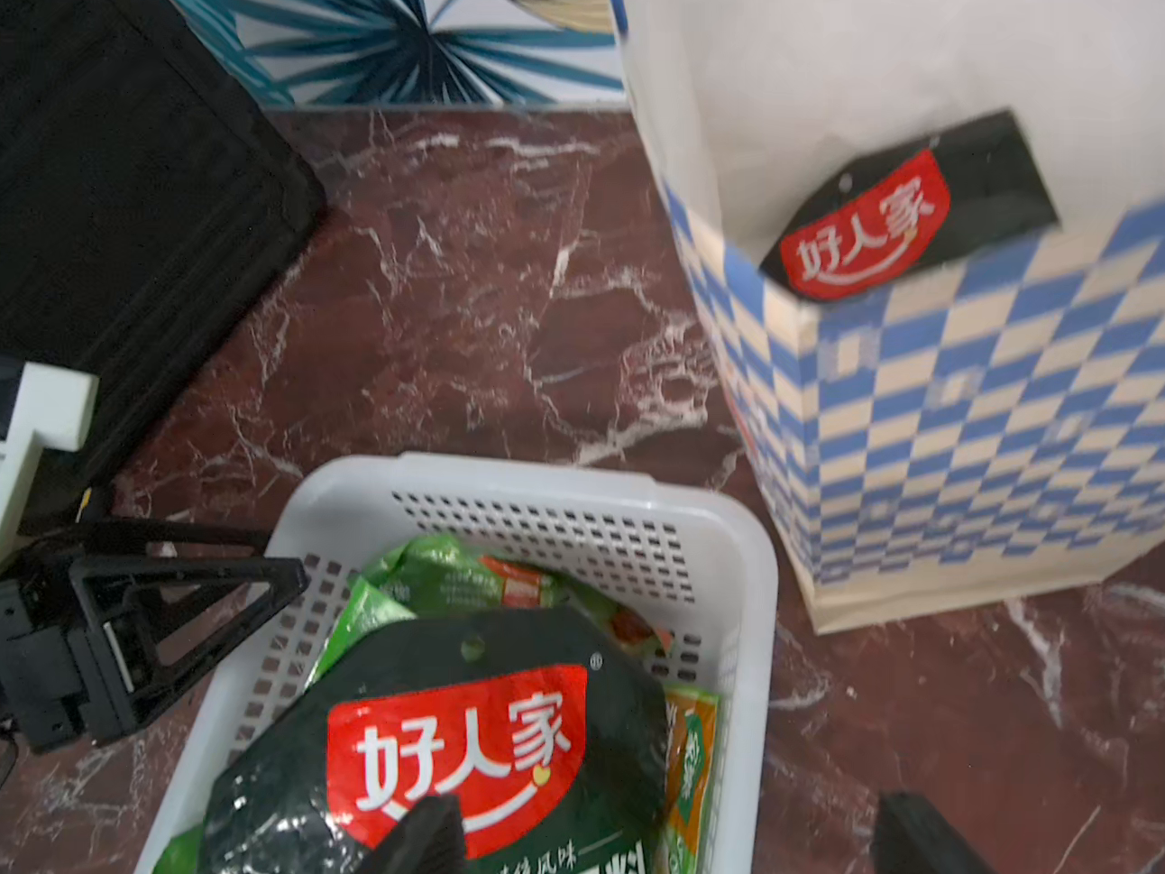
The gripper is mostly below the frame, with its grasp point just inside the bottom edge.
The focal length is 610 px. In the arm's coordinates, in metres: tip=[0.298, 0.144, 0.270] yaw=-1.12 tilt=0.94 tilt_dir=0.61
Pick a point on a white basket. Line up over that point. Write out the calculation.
White basket: pixel (670, 547)
Going straight down, the gripper lands at: (751, 811)
Gap right in the picture ≈ -0.037 m
Gap up in the picture ≈ 0.109 m
Picture right, in the arm's axes = (cos(yaw), sin(yaw)) = (cos(-1.12), sin(-1.12)) = (0.436, -0.900)
Picture up, in the arm's axes = (-sin(yaw), cos(yaw)) = (0.900, 0.436)
Move = gap right × picture right + gap up × picture up = -0.037 × (0.436, -0.900) + 0.109 × (0.900, 0.436) = (0.082, 0.081) m
Goal = tip + move = (0.298, 0.144) + (0.082, 0.081) = (0.380, 0.225) m
Length of the move = √(0.082² + 0.081²) = 0.115 m
Lined up before the move (within 0.02 m)? 0.115 ≥ 0.02, so no
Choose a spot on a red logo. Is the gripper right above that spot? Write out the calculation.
Red logo: pixel (490, 743)
Going straight down, the gripper lands at: (751, 811)
Gap right in the picture ≈ -0.096 m
Gap up in the picture ≈ 0.021 m
Picture right, in the arm's axes = (cos(yaw), sin(yaw)) = (cos(-1.12), sin(-1.12)) = (0.436, -0.900)
Picture up, in the arm's axes = (-sin(yaw), cos(yaw)) = (0.900, 0.436)
Move = gap right × picture right + gap up × picture up = -0.096 × (0.436, -0.900) + 0.021 × (0.900, 0.436) = (-0.023, 0.096) m
Goal = tip + move = (0.298, 0.144) + (-0.023, 0.096) = (0.275, 0.240) m
Length of the move = √((-0.023)² + 0.096²) = 0.099 m
Lined up (within 0.02 m)? 0.099 ≥ 0.02, so no
